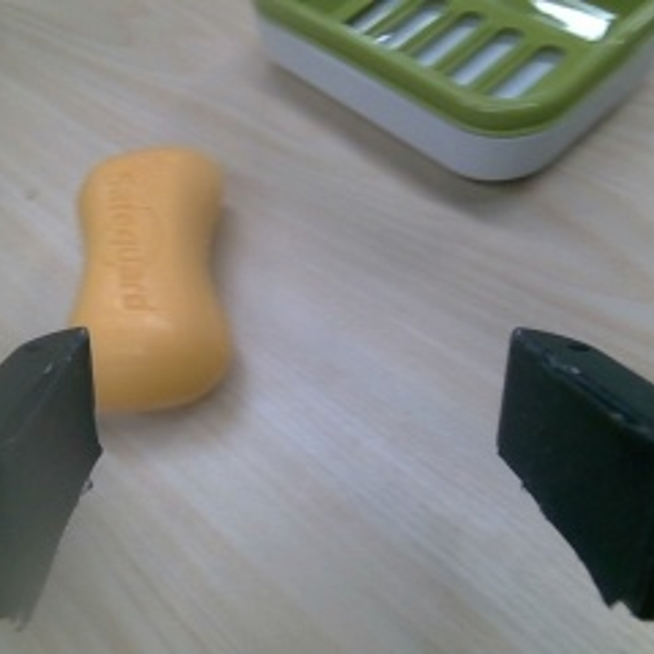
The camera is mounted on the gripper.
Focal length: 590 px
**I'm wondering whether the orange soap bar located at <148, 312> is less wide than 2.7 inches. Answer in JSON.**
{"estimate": true}

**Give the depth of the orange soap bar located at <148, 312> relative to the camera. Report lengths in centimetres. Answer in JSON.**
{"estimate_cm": 16.1}

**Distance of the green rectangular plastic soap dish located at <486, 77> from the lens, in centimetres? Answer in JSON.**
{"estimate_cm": 21.1}

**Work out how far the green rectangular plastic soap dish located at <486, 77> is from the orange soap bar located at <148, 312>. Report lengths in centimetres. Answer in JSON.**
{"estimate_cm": 15.0}

